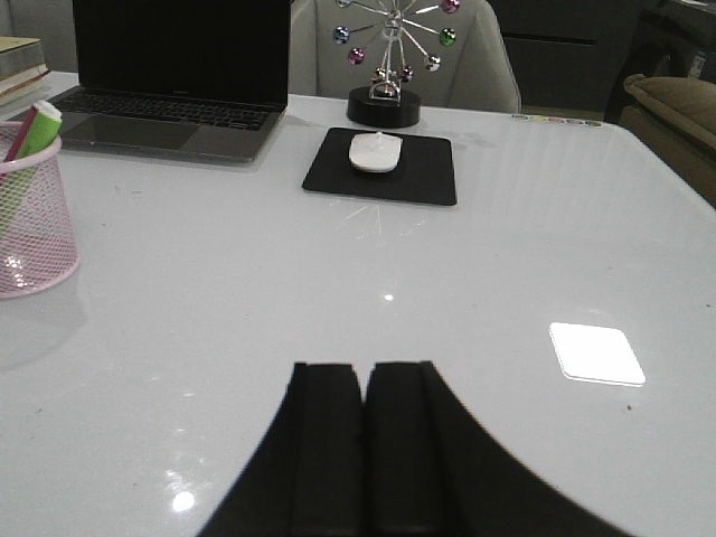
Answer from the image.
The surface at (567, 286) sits 45.6 centimetres from the camera.
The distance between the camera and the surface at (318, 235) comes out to 49.8 centimetres.
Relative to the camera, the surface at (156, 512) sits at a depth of 26.3 centimetres.
